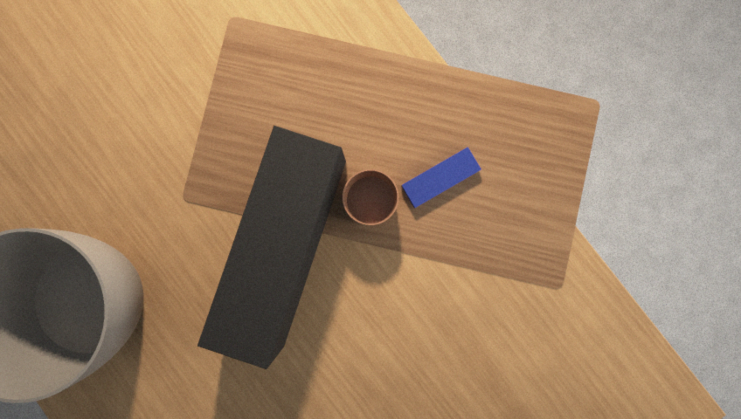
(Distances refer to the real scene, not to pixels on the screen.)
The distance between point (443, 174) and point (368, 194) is 95 mm.
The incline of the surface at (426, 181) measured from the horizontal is 0°.
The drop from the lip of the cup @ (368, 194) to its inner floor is 42 mm.
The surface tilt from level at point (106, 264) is 88°.
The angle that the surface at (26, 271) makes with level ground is 72°.
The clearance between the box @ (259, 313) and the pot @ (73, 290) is 87 mm.
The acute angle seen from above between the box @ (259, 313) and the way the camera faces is 18°.
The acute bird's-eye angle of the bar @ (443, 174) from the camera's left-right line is 30°.
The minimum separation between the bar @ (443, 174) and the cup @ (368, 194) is 11 mm.
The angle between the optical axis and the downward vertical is 3°.
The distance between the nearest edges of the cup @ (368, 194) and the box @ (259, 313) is 12 mm.
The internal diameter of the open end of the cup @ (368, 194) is 60 mm.
